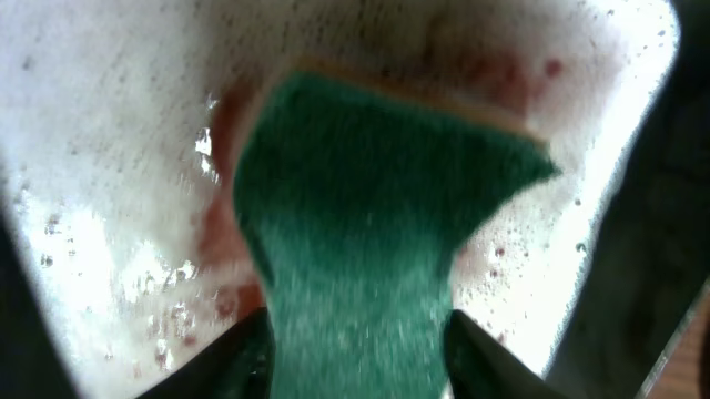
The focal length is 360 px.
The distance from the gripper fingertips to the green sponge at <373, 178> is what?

42 mm from the fingertips.

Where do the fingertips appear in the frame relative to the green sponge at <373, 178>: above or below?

The fingertips appear below the green sponge at <373, 178> in the frame.

